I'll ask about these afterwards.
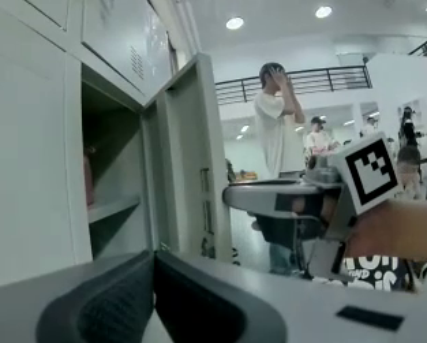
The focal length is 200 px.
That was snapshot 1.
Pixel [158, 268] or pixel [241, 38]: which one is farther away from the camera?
pixel [241, 38]

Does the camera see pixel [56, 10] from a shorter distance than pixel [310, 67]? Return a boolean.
True

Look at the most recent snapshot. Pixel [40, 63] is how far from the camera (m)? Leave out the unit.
0.134

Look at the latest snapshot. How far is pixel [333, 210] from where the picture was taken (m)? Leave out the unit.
0.221

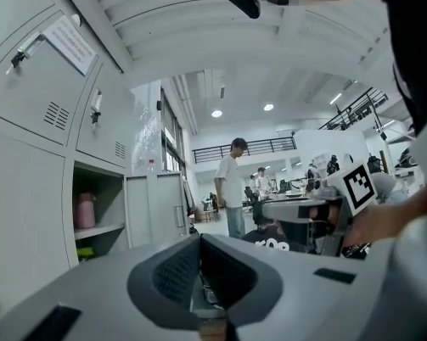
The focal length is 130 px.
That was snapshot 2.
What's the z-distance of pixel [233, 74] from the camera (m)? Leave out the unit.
3.817

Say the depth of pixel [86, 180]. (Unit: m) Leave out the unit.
0.474

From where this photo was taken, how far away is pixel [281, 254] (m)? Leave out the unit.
0.068

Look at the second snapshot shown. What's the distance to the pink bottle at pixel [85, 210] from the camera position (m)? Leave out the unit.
0.331

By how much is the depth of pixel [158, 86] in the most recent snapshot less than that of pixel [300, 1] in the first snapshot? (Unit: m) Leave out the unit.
1.944

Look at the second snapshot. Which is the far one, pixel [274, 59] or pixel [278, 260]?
pixel [274, 59]

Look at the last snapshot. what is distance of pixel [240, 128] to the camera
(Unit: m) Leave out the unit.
6.404

